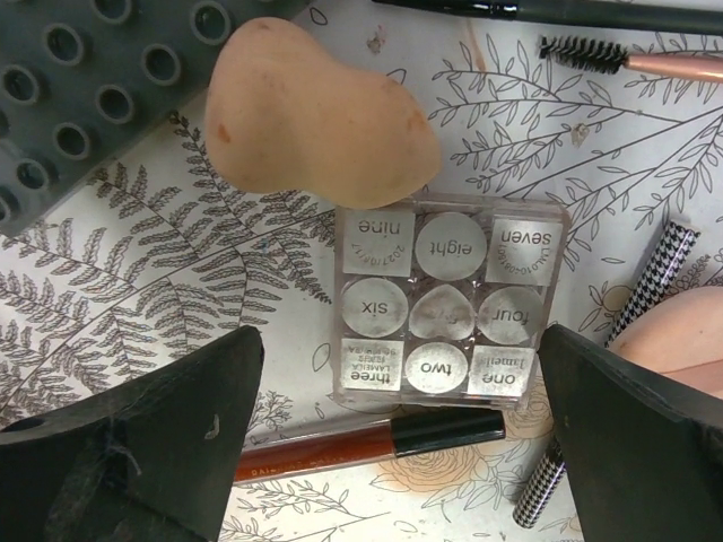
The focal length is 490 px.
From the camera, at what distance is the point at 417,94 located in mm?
131

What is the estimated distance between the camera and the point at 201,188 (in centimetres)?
14.7

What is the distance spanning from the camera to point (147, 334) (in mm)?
170

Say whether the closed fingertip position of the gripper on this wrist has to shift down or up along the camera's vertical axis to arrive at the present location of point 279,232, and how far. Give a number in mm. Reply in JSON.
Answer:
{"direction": "up", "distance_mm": 32}

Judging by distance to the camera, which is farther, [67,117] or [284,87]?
[67,117]

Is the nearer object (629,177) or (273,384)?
(629,177)

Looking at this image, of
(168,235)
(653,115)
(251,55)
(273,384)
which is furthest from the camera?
(273,384)

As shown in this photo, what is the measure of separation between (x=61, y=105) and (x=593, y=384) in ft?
0.481

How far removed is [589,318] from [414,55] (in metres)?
0.099

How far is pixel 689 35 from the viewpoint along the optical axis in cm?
11.9

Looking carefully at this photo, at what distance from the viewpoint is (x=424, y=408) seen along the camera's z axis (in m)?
0.173

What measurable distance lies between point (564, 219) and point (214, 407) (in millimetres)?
102

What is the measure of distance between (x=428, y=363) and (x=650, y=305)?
7.1cm

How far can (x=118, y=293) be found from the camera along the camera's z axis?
0.164 m

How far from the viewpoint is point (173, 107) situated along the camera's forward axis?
0.130m

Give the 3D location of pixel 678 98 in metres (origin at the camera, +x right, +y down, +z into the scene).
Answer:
(0.086, -0.047, 0.125)

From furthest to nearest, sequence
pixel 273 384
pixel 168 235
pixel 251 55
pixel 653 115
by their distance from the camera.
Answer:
1. pixel 273 384
2. pixel 168 235
3. pixel 653 115
4. pixel 251 55

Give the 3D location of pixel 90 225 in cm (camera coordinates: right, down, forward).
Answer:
(-8.1, -1.4, 15.5)

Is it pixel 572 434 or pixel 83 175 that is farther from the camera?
pixel 83 175

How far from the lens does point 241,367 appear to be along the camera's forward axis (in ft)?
0.434

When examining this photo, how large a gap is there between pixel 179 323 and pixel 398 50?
11.0cm

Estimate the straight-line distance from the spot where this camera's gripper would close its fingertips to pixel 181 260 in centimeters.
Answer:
7.2

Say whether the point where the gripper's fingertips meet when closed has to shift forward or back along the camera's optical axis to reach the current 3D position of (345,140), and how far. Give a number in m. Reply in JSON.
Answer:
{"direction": "back", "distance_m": 0.043}

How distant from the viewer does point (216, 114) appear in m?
0.101

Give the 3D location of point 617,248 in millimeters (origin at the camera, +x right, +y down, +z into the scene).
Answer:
(79, -7, 144)

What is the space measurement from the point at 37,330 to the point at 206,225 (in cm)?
7.3

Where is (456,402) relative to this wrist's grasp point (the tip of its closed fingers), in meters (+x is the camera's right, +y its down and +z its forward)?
(0.020, 0.024, 0.011)
